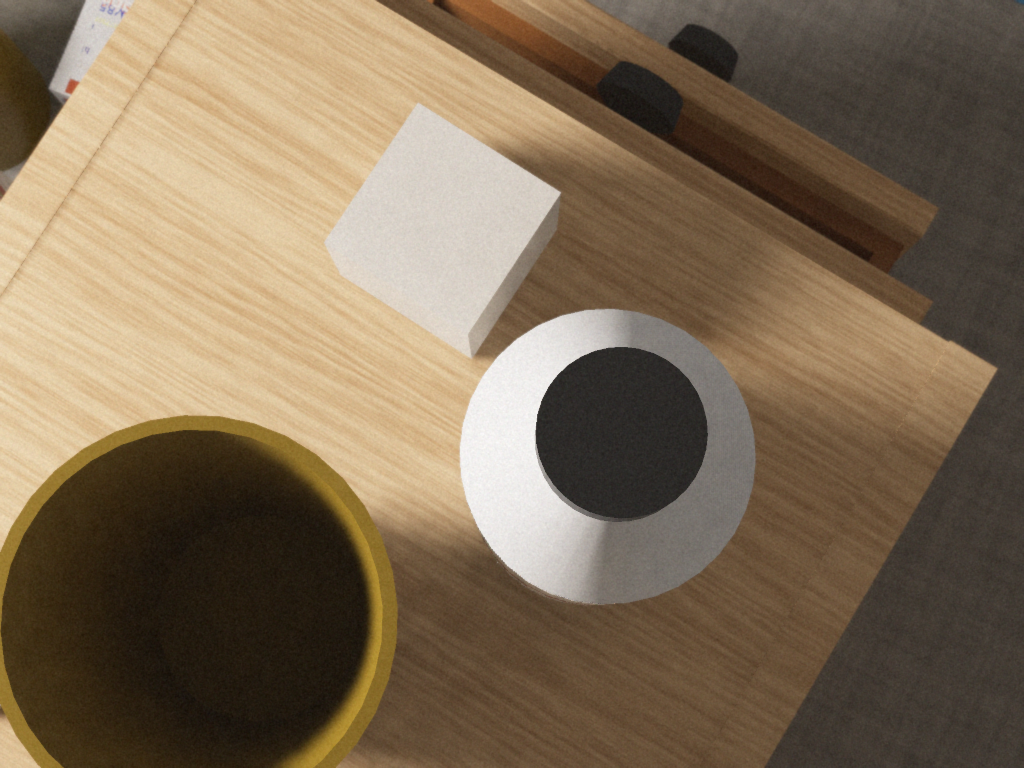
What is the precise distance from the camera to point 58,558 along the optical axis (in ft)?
1.219

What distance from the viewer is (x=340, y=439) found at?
452mm

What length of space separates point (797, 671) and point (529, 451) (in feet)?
0.495

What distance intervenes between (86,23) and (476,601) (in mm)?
461

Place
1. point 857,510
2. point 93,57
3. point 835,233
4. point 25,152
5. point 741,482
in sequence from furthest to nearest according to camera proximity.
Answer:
point 25,152
point 93,57
point 835,233
point 857,510
point 741,482

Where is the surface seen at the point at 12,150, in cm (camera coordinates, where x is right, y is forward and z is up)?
(-24.1, 84.3, 11.3)

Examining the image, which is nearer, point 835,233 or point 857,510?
point 857,510

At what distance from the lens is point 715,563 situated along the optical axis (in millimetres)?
448

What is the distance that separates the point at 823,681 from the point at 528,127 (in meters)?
0.447

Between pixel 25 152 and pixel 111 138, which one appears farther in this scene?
pixel 25 152

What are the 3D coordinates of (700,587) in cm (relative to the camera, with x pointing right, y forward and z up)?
(4.8, 44.7, -5.2)

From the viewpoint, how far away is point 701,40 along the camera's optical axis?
0.655m

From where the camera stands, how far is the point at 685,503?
325 millimetres

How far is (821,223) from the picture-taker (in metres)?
0.626

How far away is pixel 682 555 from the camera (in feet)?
1.106

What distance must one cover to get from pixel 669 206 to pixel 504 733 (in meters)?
0.143

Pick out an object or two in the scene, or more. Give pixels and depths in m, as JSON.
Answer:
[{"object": "block", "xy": [444, 230], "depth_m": 0.417}, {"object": "bottle", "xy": [606, 457], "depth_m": 0.303}]

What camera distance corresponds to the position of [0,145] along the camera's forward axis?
2.721ft
